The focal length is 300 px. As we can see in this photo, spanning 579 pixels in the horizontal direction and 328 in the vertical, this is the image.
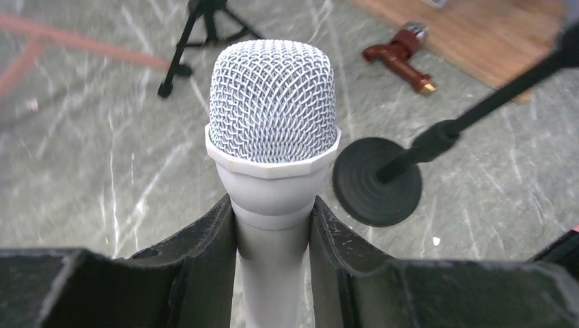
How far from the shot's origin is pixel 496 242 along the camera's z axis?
0.35 m

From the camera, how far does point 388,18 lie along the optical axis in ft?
1.41

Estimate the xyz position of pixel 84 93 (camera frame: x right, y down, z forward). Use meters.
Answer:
(-0.250, -0.088, 0.357)

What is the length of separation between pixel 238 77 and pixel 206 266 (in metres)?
0.05

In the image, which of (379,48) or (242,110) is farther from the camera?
(379,48)

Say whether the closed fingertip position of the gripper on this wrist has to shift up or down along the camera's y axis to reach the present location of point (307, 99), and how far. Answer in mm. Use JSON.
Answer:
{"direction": "up", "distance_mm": 38}

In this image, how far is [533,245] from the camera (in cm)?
35.8

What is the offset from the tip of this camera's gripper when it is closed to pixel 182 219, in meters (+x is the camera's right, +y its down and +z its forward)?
(-0.111, 0.042, 0.175)

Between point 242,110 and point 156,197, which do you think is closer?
point 242,110

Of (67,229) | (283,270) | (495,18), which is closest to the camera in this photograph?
(283,270)

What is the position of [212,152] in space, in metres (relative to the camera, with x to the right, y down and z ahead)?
(-0.025, -0.004, 0.095)

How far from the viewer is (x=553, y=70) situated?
0.15m

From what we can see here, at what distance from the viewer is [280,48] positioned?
0.293 ft

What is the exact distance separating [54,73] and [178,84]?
151mm

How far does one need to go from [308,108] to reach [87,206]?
0.33 m

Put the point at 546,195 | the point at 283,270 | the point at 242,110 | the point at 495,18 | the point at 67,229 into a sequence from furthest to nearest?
the point at 495,18 > the point at 546,195 > the point at 67,229 > the point at 283,270 > the point at 242,110

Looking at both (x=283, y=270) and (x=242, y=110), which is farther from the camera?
(x=283, y=270)

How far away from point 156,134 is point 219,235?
0.976ft

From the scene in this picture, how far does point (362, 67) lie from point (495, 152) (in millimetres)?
212

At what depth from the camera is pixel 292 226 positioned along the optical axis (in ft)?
0.38

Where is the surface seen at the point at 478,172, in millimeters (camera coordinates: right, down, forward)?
(247, 9, 380)

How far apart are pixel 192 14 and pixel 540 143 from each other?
18.90 inches

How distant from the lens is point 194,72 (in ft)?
1.25

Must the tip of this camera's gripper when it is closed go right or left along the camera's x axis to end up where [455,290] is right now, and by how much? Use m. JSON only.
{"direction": "right", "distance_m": 0.024}

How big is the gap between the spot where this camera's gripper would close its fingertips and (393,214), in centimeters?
23.4

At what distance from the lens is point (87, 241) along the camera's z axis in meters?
0.31

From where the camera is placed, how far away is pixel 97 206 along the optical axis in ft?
1.05
